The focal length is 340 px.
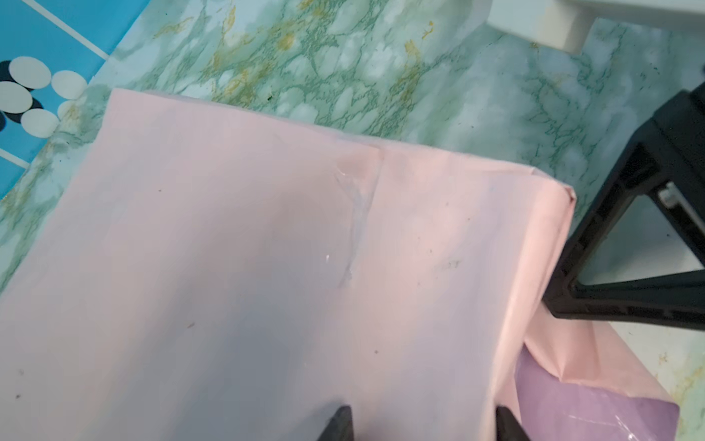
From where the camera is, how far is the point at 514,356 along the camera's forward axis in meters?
0.080

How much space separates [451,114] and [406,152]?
10.4 cm

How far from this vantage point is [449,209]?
98 millimetres

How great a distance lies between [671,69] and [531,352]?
158 millimetres

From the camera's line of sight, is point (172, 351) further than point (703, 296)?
Yes

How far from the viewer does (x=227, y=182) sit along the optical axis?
13.7cm

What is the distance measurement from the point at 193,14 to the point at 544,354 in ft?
1.211

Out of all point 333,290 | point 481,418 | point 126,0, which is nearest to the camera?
point 481,418

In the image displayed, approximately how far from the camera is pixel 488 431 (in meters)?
0.076

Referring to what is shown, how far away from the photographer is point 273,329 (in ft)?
0.369

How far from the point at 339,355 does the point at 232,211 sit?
0.064 meters

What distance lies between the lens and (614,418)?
0.120 m

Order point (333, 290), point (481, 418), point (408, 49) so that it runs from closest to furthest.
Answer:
1. point (481, 418)
2. point (333, 290)
3. point (408, 49)

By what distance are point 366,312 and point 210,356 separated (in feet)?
0.181

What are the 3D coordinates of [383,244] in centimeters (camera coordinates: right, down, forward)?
(1.1, 0.7, 10.4)

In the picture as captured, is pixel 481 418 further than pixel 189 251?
No

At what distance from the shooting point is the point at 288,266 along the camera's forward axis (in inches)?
4.58

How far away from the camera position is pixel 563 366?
13.1 centimetres

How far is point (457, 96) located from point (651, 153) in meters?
0.130

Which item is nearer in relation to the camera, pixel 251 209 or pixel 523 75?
pixel 251 209

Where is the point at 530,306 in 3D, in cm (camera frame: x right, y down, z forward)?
(4.7, 2.1, 8.1)

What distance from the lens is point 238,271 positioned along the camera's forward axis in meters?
0.125

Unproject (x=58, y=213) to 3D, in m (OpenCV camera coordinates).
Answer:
(-0.120, -0.002, 0.171)
